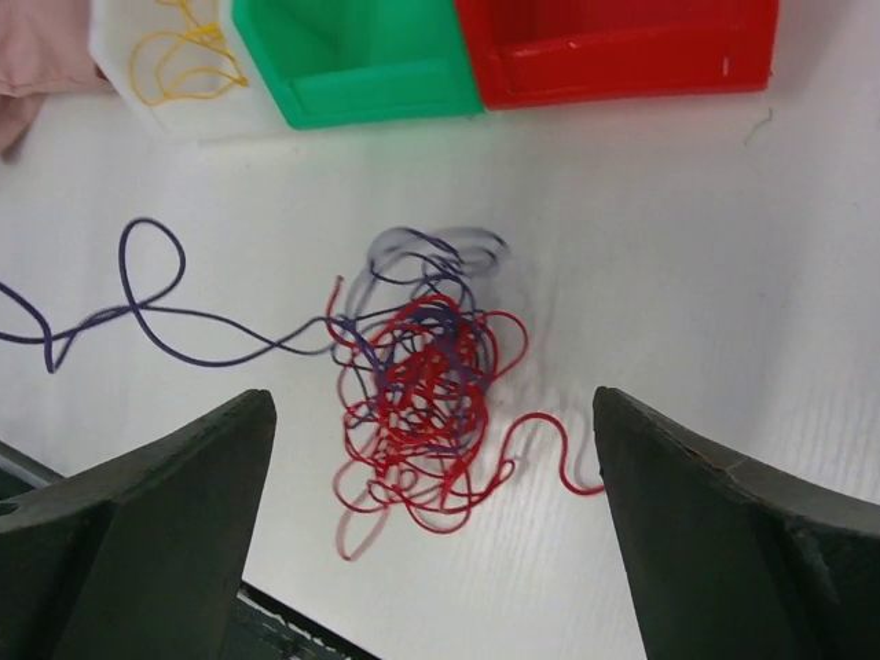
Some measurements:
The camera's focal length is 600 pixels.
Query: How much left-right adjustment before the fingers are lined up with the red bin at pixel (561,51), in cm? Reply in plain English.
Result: Relative to the jaws, the side-to-side position of the red bin is 5.4 cm right.
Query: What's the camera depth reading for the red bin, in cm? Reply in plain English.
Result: Looking through the camera, the red bin is about 24.8 cm away.
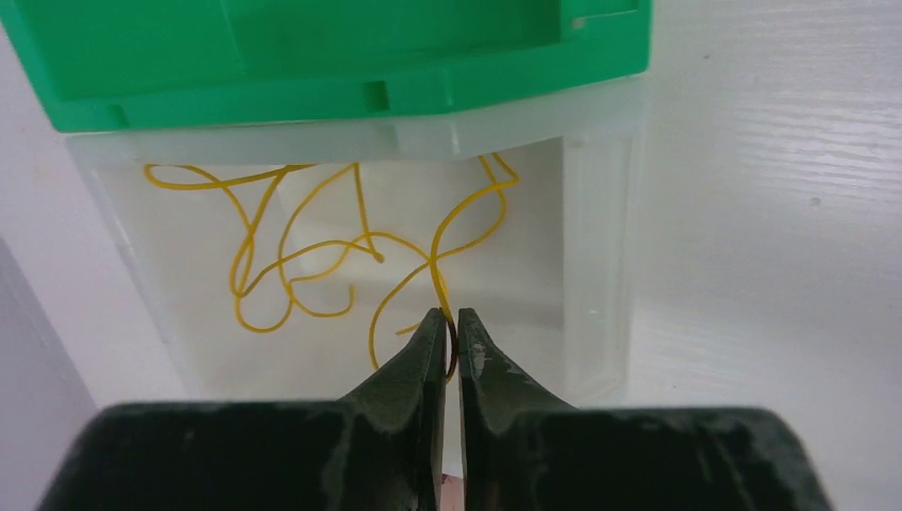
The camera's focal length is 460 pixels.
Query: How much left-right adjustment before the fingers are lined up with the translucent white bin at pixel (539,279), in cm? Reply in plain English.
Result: Relative to the jaws, the side-to-side position of the translucent white bin is 3.8 cm right.
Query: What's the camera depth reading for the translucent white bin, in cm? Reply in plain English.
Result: Looking through the camera, the translucent white bin is about 20.0 cm away.
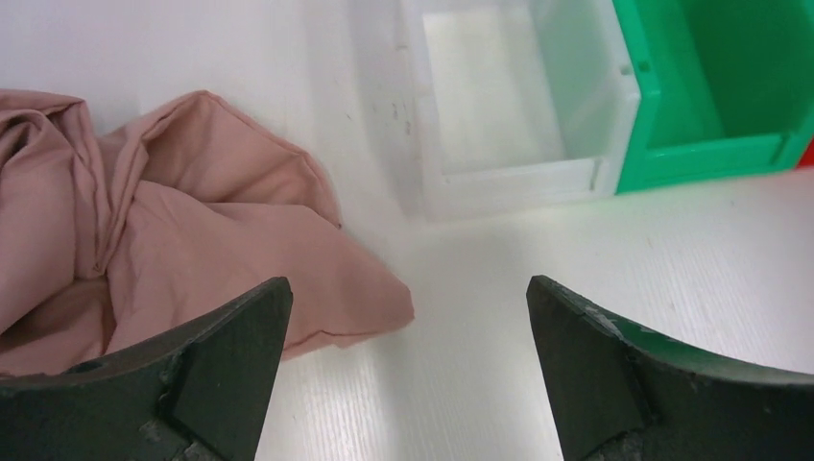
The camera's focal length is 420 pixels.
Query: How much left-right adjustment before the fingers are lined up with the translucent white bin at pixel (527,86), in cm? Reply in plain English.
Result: Relative to the jaws, the side-to-side position of the translucent white bin is 8.7 cm right.
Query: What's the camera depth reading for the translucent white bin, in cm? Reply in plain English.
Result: Looking through the camera, the translucent white bin is about 30.5 cm away.
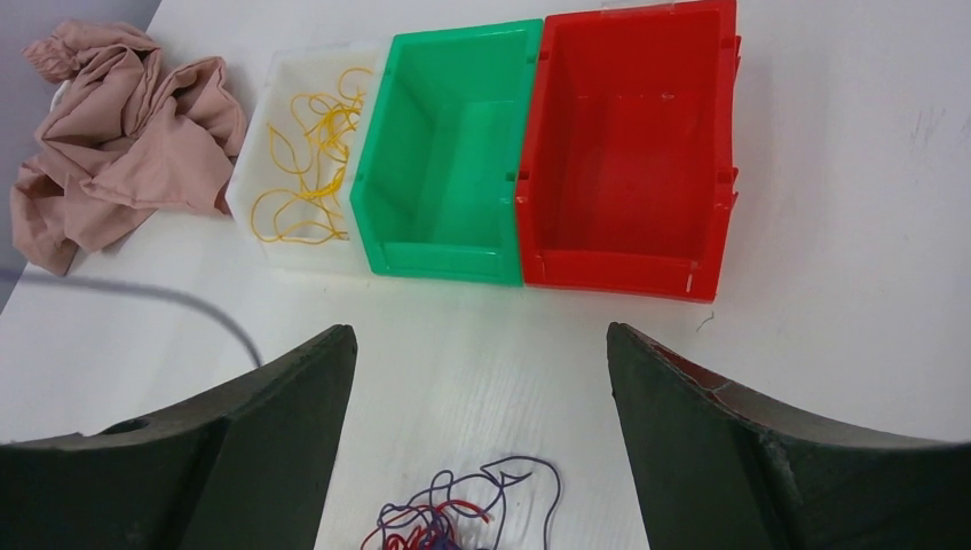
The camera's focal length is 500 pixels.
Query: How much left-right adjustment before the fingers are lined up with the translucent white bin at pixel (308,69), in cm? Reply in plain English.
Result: Relative to the jaws, the side-to-side position of the translucent white bin is 14.8 cm left.
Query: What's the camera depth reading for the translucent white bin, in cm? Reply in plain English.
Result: Looking through the camera, the translucent white bin is about 42.3 cm away.
